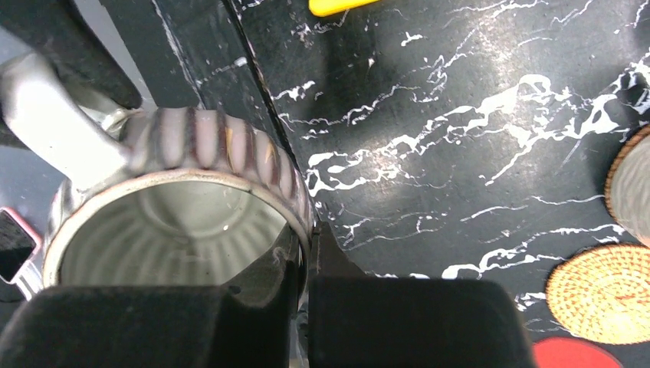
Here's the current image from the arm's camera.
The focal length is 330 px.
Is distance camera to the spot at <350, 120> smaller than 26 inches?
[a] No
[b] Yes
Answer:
b
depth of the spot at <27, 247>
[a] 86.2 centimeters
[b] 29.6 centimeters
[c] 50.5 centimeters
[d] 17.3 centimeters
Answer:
c
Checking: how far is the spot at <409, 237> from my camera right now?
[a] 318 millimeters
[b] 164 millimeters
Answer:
a
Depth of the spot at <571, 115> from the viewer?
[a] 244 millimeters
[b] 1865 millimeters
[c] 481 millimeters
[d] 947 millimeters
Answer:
a
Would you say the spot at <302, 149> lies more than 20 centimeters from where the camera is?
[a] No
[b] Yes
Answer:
b
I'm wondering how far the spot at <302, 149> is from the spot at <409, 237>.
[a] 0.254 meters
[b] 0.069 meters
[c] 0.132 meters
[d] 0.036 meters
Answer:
c
